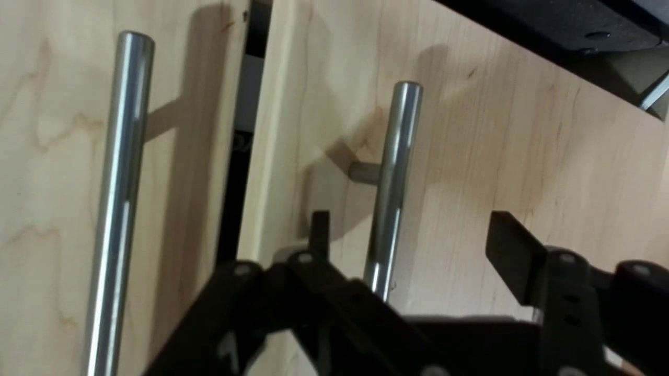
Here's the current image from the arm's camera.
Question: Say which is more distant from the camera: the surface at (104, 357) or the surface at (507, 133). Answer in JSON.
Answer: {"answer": "surface at (507, 133)"}

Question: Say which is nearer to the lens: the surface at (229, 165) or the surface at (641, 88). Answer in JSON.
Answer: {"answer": "surface at (229, 165)"}

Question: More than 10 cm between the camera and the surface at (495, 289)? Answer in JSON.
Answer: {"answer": true}

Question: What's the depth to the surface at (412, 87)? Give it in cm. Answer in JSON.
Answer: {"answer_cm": 14.8}

